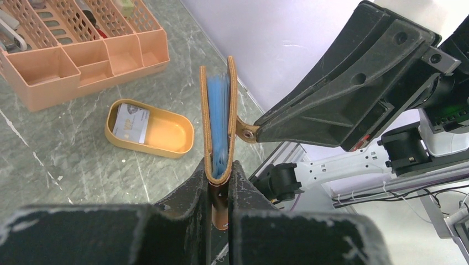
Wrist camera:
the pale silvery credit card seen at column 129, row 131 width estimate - 6cm.
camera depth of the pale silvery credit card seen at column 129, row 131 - 50cm.
